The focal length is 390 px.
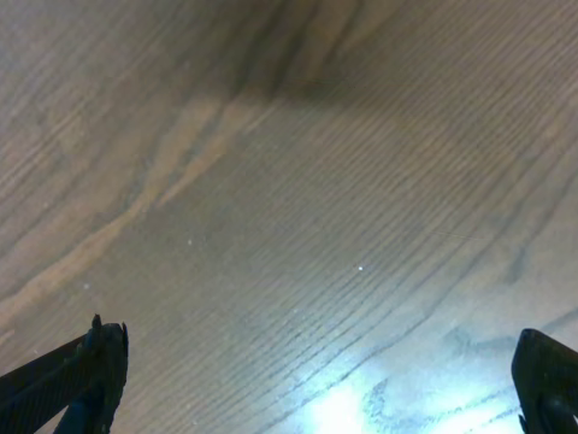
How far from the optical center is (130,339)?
0.275m

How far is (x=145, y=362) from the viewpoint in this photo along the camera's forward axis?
274 millimetres

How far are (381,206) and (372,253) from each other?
0.030m

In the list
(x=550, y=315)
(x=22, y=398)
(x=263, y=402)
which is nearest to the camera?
(x=22, y=398)

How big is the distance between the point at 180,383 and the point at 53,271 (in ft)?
0.384

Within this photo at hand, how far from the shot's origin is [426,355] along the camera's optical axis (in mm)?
244

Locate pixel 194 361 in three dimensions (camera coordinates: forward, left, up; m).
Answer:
(0.269, 0.063, -0.097)

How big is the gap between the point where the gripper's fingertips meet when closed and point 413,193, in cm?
16.9

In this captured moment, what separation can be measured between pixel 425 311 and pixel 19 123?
300 millimetres

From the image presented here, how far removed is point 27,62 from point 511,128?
0.321 meters

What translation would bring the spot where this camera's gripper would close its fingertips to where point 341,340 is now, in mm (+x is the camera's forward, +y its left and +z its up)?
(157, -27, -46)

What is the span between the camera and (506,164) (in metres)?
0.230

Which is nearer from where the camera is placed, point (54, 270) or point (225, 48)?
point (225, 48)

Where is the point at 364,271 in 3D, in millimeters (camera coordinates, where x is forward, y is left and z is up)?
(247, -49, -35)

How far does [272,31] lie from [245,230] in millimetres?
128

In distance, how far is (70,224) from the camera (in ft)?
0.913

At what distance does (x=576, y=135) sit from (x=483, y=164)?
0.058 meters

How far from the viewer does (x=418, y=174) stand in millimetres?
239

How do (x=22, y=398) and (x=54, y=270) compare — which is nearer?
(x=22, y=398)

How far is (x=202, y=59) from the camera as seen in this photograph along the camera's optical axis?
0.257 m

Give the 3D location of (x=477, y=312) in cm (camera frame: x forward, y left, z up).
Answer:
(23.7, -11.9, -6.0)

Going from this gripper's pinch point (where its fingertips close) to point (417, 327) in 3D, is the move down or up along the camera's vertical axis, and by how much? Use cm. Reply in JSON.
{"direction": "down", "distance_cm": 3.6}

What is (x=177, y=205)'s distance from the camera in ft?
0.870

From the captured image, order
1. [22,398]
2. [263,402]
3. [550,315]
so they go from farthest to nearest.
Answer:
[263,402] → [550,315] → [22,398]

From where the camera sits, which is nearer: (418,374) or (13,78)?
(418,374)

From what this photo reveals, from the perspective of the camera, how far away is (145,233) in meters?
0.270

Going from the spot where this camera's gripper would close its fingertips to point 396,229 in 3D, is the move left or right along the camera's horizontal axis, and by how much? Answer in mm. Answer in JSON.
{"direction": "right", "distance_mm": 61}
